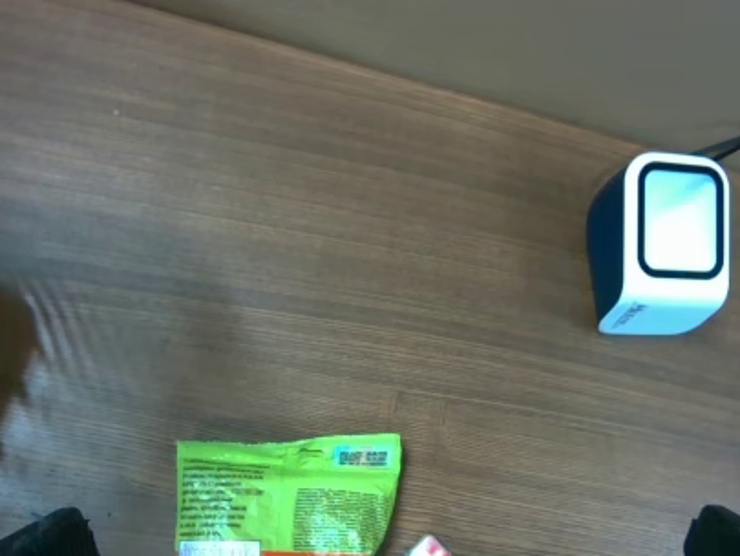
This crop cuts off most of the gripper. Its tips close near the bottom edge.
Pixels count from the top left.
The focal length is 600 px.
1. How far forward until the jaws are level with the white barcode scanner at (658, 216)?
35.2 cm
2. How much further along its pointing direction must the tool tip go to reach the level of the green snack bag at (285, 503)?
20.9 cm
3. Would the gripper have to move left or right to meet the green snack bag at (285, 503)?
Left
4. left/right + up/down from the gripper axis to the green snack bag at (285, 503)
6.6 cm left, 18.3 cm down
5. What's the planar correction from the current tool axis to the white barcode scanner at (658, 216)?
19.2 cm right, 4.3 cm down
